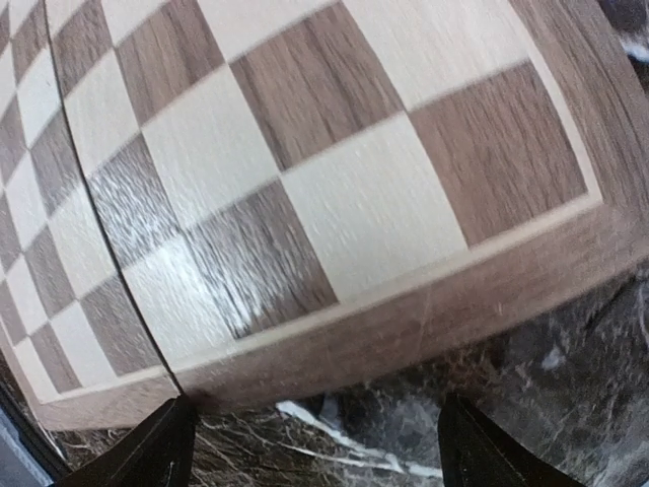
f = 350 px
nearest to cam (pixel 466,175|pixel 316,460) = pixel 466,175
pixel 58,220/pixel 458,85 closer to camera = pixel 458,85
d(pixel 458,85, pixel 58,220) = 5.6 in
